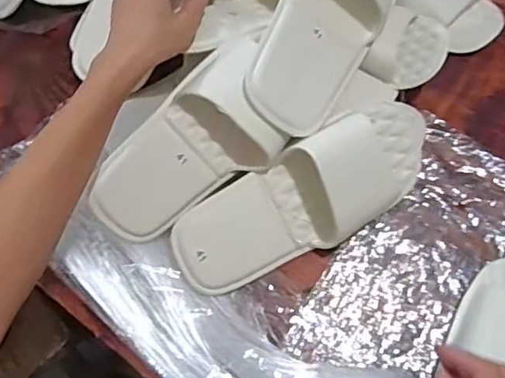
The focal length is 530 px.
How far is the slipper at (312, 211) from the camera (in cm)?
47.7
